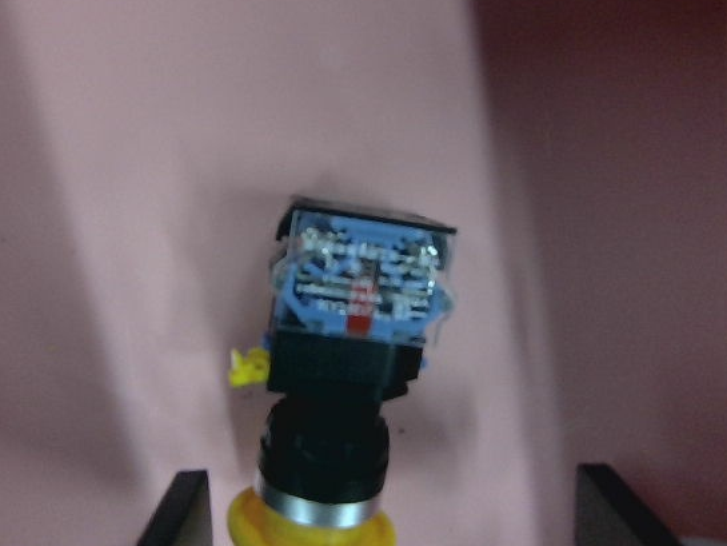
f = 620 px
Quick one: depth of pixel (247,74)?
13.6cm
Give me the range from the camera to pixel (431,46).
14.0cm
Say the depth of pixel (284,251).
13.3cm
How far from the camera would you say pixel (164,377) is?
15.0cm
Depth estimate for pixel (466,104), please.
14.4cm
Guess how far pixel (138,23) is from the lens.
13.0cm
